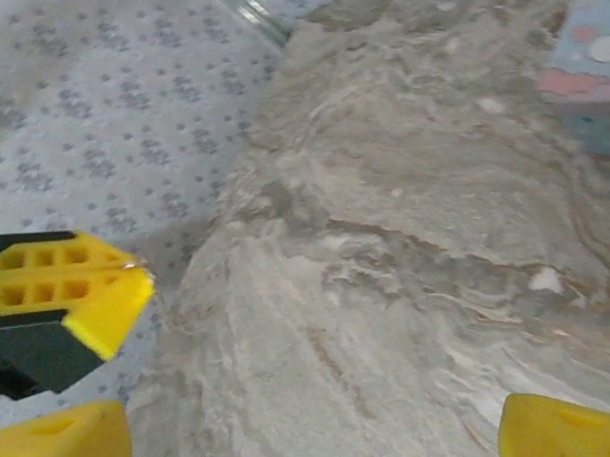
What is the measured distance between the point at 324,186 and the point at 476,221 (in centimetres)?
21.4

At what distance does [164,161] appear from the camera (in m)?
0.799

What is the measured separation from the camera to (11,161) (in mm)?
672

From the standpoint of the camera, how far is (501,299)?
14.16 inches

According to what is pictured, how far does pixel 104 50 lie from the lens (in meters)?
0.742

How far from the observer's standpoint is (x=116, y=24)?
0.752 meters

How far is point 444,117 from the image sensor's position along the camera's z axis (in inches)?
19.10

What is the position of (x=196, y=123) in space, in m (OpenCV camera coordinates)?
(-0.174, -0.170, 0.831)

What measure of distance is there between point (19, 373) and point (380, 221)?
13.22 inches

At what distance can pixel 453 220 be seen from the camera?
42.2 centimetres

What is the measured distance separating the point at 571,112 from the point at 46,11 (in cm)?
68.0

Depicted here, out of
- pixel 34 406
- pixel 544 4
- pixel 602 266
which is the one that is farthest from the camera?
pixel 34 406

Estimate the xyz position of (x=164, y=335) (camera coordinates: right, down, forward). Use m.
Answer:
(-0.193, 0.146, 0.706)

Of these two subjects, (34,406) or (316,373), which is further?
(34,406)

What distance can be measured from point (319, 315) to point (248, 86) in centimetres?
52.7

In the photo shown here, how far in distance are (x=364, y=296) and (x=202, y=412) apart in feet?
0.789

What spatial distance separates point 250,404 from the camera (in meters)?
0.507

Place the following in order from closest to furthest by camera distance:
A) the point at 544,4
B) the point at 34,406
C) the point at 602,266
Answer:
the point at 602,266 → the point at 544,4 → the point at 34,406

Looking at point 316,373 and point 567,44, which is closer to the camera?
point 567,44

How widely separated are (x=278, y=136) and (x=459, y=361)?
446mm

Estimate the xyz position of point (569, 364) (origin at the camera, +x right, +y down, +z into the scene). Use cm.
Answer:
(16.0, 8.2, 30.7)

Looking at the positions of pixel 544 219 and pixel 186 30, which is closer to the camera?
pixel 544 219

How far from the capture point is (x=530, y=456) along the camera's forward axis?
0.270 feet
